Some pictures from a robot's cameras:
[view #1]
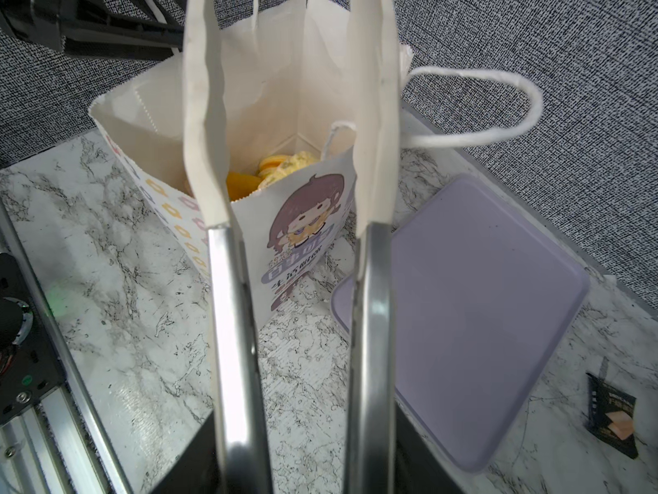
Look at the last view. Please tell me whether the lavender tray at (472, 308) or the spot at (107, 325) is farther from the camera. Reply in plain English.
The lavender tray at (472, 308) is more distant.

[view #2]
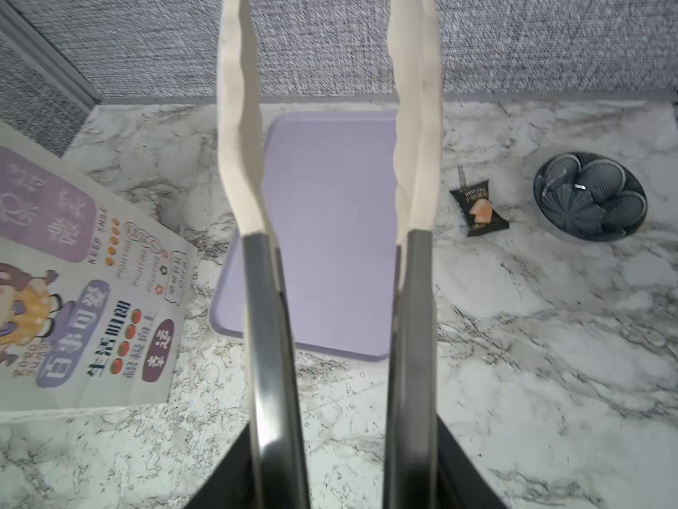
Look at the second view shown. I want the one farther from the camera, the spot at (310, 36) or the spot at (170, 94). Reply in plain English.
The more distant is the spot at (170, 94).

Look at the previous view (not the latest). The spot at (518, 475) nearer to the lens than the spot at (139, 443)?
no

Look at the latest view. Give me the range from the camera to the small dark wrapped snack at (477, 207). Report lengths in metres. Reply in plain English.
The depth is 0.37 metres.

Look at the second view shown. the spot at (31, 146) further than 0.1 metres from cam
yes

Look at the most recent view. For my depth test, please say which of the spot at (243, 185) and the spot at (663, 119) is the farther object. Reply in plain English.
I'd go with the spot at (663, 119).

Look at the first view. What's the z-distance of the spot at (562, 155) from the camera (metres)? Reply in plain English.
I'd estimate 0.51 metres.

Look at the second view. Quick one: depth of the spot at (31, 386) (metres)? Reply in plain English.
The camera is 0.25 metres from the spot at (31, 386).

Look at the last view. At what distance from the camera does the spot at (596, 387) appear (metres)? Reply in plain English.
Close to 0.30 metres.

